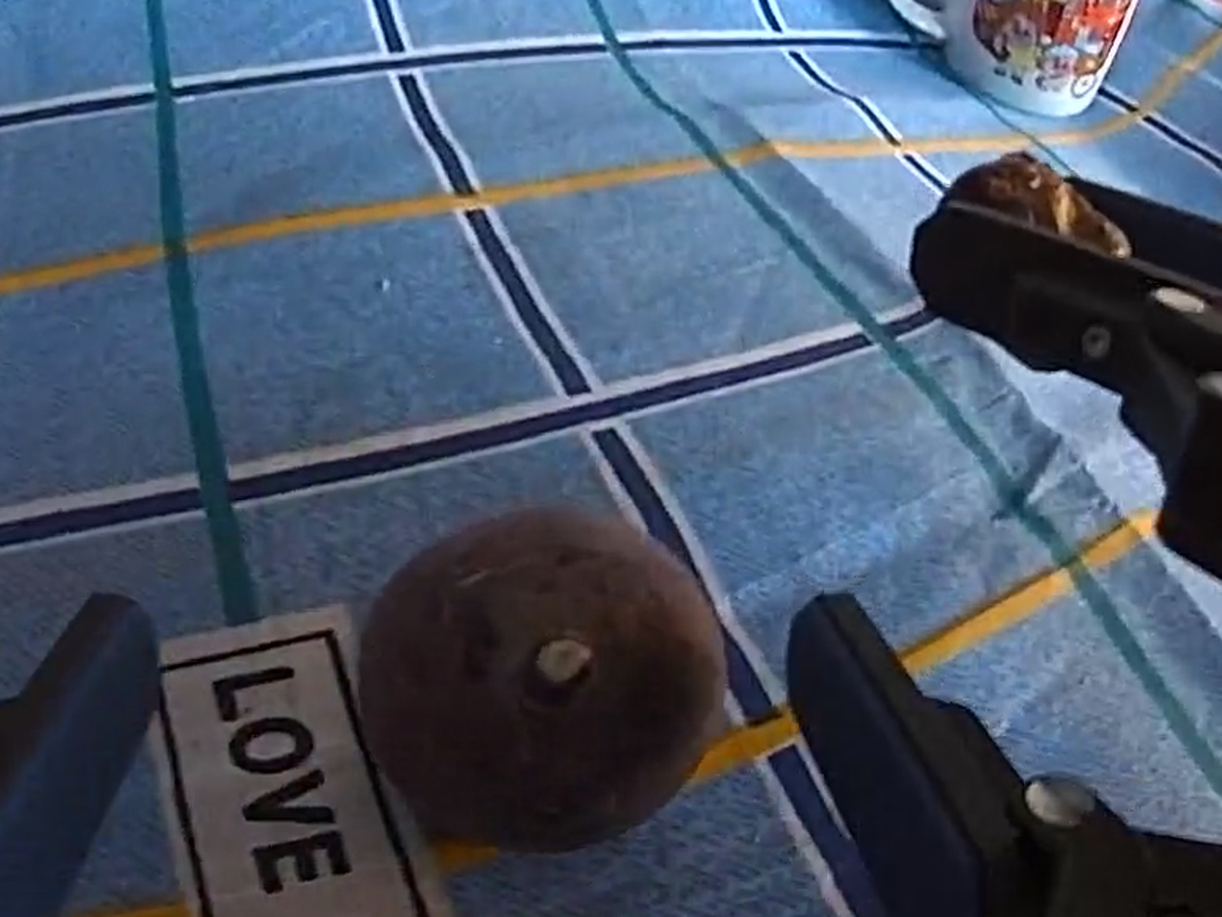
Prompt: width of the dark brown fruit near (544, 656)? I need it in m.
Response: 0.047 m

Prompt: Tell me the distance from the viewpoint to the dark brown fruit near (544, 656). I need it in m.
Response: 0.108 m

